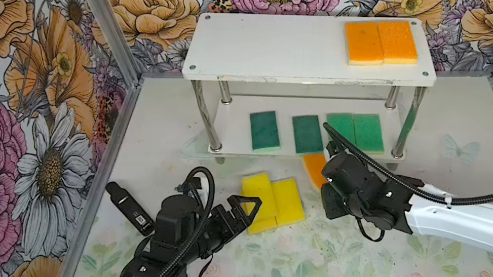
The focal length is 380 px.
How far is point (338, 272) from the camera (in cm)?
84.8
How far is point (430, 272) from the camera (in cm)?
85.1
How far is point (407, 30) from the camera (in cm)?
81.9
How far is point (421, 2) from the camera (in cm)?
108.8
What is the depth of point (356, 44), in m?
0.793
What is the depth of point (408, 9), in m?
1.109
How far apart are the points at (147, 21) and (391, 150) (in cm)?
78.6
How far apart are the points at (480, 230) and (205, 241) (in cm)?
45.2
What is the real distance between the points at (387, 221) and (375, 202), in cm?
3.3
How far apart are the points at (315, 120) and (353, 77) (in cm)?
28.7
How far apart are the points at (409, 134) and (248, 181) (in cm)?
40.6
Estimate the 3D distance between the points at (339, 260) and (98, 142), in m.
0.725
